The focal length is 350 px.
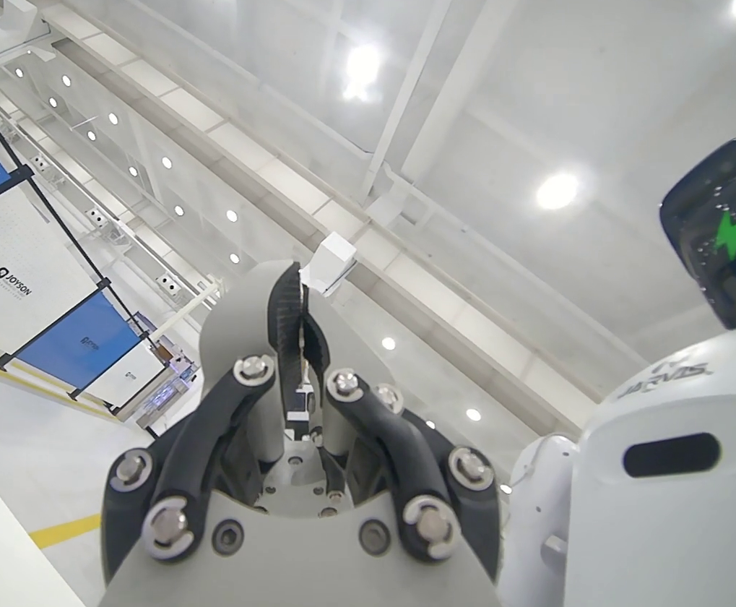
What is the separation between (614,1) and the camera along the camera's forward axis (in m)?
2.469

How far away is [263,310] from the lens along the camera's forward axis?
10.9 cm

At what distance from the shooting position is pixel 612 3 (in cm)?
247.8

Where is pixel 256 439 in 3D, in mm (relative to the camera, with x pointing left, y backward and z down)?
(33, -99, 40)

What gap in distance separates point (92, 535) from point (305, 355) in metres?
2.362

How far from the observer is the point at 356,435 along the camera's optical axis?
0.090 m

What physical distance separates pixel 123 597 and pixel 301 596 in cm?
3.1

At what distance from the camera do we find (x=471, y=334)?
5.179 m

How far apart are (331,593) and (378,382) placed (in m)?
0.052

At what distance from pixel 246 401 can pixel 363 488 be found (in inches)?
1.49

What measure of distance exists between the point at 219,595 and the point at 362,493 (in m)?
0.043

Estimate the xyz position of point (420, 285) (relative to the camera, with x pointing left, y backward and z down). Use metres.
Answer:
(-0.761, -5.241, -0.272)

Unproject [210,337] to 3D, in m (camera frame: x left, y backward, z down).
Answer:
(0.053, -0.111, 0.011)

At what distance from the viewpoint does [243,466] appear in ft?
0.301

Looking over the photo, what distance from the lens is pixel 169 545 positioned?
2.27 inches

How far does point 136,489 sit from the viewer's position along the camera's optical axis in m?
0.069

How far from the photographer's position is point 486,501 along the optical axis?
0.078m
